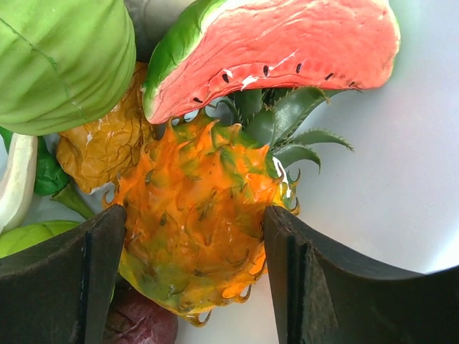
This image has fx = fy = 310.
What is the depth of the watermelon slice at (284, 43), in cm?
15.9
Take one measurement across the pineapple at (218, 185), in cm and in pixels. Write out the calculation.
True size ≈ 13.3 cm
Edge pixels: (144, 294), (285, 89)
Size in pixels = sqrt((285 - 144)^2 + (294 - 89)^2) = 249 px
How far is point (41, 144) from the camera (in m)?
0.184
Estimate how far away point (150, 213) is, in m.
0.137
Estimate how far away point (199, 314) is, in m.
0.158
